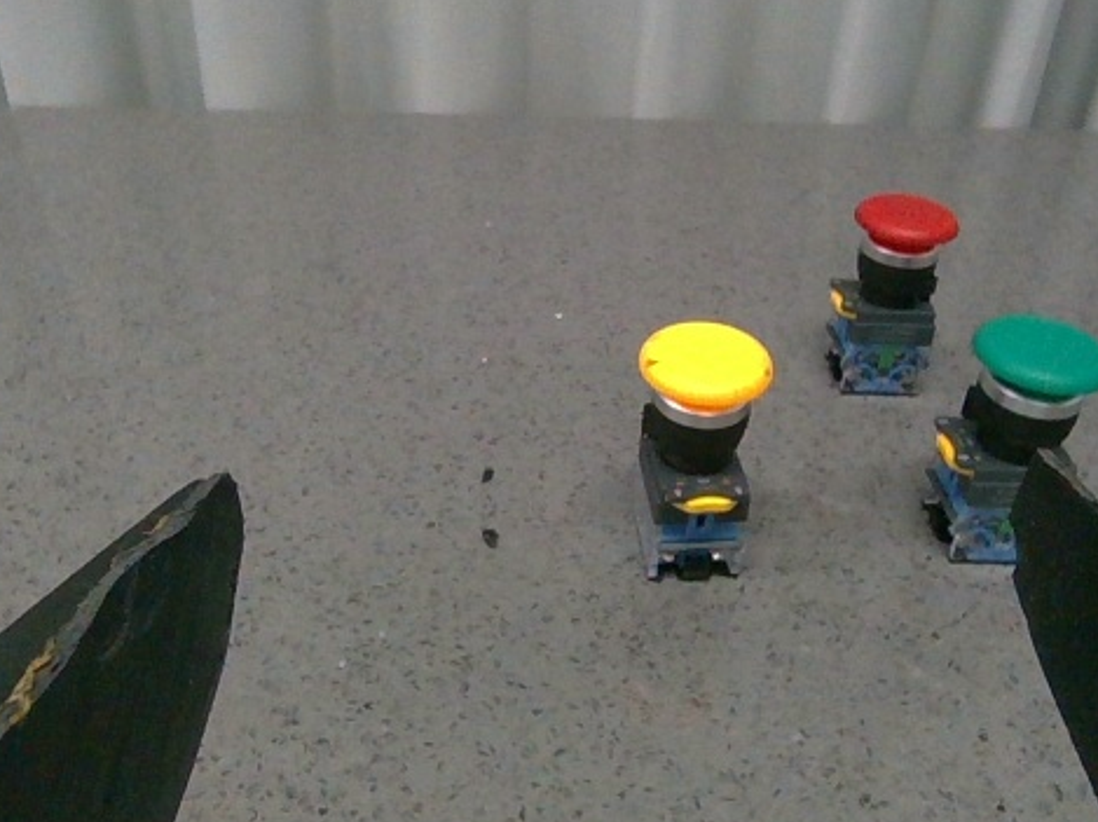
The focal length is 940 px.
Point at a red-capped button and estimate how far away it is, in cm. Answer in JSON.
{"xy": [909, 225], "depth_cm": 35.1}
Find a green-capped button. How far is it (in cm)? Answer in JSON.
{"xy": [1045, 357], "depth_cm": 27.3}
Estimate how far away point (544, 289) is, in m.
0.458
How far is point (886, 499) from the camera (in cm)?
33.2
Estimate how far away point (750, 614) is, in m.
0.285
